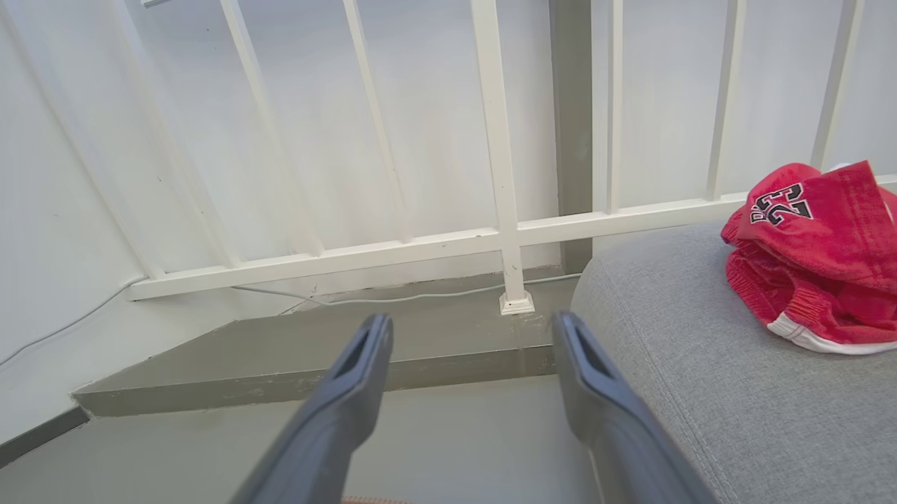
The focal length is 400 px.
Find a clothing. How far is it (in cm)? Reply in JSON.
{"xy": [851, 270], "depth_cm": 24.9}
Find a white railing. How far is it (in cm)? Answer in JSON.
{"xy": [502, 238], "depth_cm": 79.3}
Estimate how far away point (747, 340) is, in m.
0.299
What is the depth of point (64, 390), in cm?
85.0
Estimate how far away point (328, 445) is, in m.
0.072
